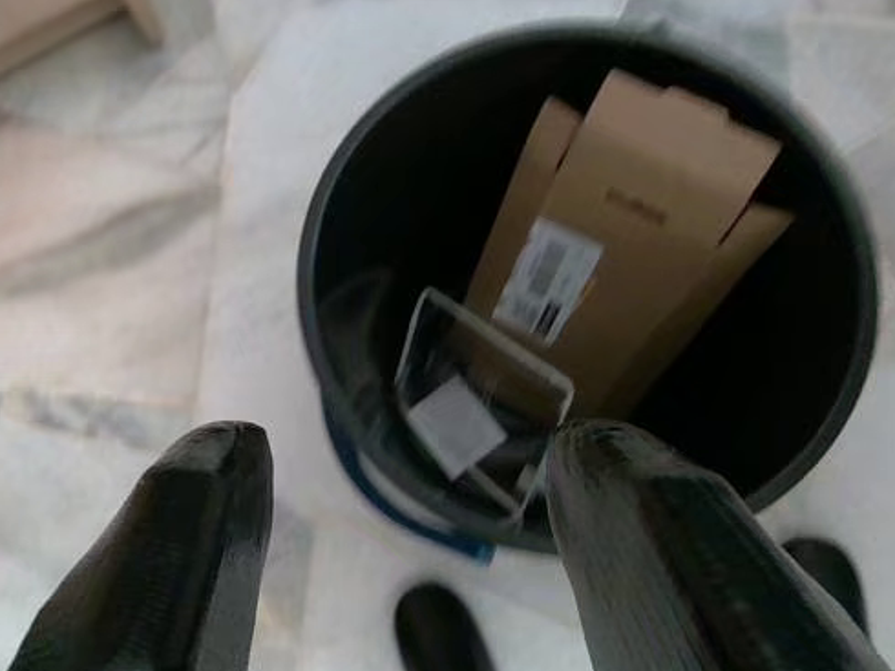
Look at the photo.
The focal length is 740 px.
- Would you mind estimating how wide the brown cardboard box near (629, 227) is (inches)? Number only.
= 8.4
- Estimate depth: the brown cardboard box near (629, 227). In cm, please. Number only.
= 46.6
